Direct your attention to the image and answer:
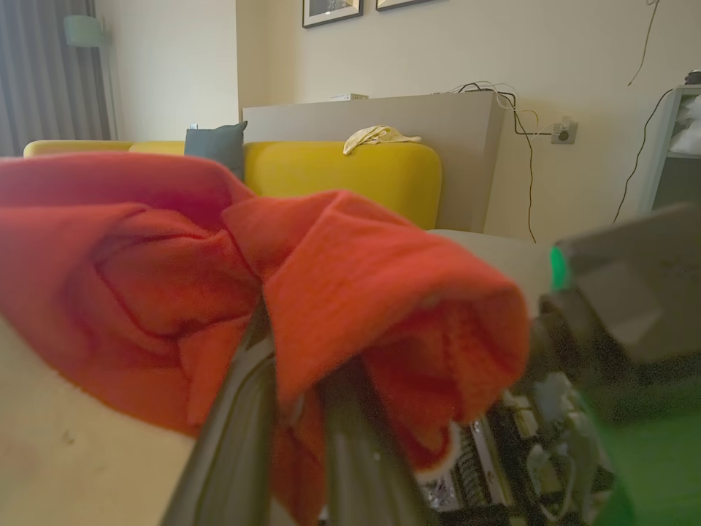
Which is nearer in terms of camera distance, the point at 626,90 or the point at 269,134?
the point at 626,90

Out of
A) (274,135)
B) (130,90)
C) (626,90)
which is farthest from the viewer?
(130,90)

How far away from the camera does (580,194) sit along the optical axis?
4.759 feet

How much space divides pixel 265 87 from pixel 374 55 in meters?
0.681

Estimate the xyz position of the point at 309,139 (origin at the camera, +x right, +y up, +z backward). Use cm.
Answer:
(-19.4, 57.9, -165.3)

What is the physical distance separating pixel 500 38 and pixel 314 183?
3.032ft

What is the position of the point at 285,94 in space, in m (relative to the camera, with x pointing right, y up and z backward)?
(-0.365, 0.952, -1.969)

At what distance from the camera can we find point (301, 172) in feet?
4.968

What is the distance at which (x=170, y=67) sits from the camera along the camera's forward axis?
6.949ft

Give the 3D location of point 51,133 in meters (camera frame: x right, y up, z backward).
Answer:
(-2.324, 1.013, -2.470)

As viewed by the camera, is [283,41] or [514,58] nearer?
[514,58]

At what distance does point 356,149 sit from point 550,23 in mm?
842

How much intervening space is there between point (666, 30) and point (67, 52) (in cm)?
349.9

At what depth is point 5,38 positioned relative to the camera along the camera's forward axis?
2.113m

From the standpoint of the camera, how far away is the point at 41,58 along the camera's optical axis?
7.525ft

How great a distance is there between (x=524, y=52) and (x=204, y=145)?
1.432 m

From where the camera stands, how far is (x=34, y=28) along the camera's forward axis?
2.213 metres

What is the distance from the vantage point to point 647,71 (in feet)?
4.096

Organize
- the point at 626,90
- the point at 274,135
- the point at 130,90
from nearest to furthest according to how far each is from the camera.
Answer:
the point at 626,90
the point at 274,135
the point at 130,90

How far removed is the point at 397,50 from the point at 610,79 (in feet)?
2.732

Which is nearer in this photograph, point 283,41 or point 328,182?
point 328,182

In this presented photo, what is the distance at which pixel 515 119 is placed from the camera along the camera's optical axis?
1.489 m

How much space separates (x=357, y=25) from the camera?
5.534 feet
